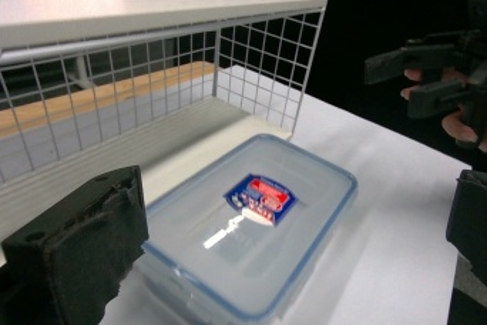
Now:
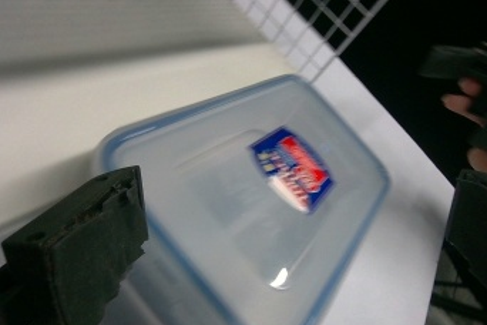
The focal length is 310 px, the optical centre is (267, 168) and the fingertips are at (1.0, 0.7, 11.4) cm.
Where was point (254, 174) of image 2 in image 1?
[231, 212]
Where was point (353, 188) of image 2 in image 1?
[317, 198]
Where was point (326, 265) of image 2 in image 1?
[295, 256]
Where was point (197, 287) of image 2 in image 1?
[199, 288]
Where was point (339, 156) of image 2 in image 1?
[302, 178]
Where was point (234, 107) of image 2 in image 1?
[211, 174]
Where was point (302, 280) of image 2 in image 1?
[275, 269]
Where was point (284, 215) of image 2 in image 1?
[256, 232]
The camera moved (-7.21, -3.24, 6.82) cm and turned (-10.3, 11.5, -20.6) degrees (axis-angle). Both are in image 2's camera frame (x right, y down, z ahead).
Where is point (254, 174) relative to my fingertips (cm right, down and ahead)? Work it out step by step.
Same point in image 1: (231, 212)
Lens distortion: small
With the camera's turn undone = (231, 212) rotated by (10.3, -11.5, 20.6) degrees = (163, 130)
Shift in x = 163 − 254 = -91 px
Pixels from centre = 163 − 267 = -104 px
Depth = (focal length × move right − pixels from centre × move ahead) ÷ shift = (310 × (-7.21) − (-104) × 6.82) ÷ (-91) = (-2235.1 − (-709.28)) ÷ (-91) = -1525.82 ÷ (-91) = 16.8 cm
Right of the camera = (x − centre x) × depth ÷ focal length = (254 − 267) × 16.8 ÷ 310 = -0.7 cm
Down from the camera = (y − centre y) × depth ÷ focal length = (174 − 168) × 16.8 ÷ 310 = 0.3 cm
From the fingertips = (right, down, depth) − fingertips = (-0.7, 0.3, 16.8) − (1.0, 0.7, 11.4) = (-1.7, -0.4, 5.4) cm
Between the fingers? no
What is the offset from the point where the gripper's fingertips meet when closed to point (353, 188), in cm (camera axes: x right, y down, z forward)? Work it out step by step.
Same point in image 1: (317, 198)
Lens distortion: small
With the camera's turn undone = (317, 198) rotated by (10.3, -11.5, 20.6) degrees = (252, 148)
Shift in x = 252 − 353 = -101 px
Pixels from centre = 252 − 267 = -15 px
Depth = (focal length × move right − pixels from centre × move ahead) ÷ shift = (310 × (-7.21) − (-15) × 6.82) ÷ (-101) = (-2235.1 − (-102.3)) ÷ (-101) = -2132.8 ÷ (-101) = 21.1 cm
Right of the camera = (x − centre x) × depth ÷ focal length = (353 − 267) × 21.1 ÷ 310 = 5.9 cm
Down from the camera = (y − centre y) × depth ÷ focal length = (188 − 168) × 21.1 ÷ 310 = 1.4 cm
From the fingertips = (right, down, depth) − fingertips = (5.9, 1.4, 21.1) − (1.0, 0.7, 11.4) = (4.9, 0.7, 9.7) cm
Between the fingers? no
